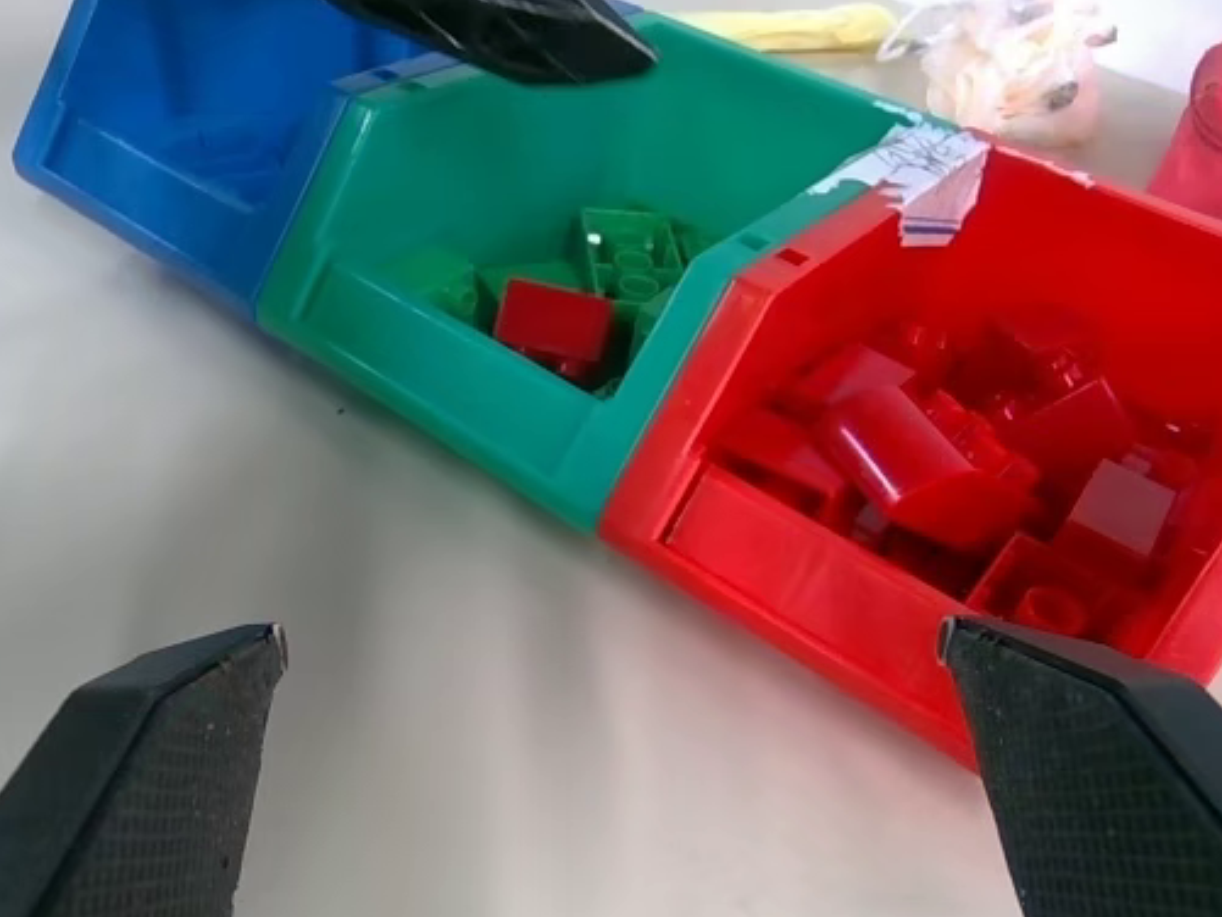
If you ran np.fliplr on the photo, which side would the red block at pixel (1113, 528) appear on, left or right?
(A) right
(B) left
(B) left
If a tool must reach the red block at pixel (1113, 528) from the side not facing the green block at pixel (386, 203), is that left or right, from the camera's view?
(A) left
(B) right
(B) right
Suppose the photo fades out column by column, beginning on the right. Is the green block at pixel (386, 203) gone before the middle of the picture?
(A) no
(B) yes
(A) no
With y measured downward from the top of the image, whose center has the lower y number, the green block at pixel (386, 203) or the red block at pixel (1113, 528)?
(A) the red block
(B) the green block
(B) the green block
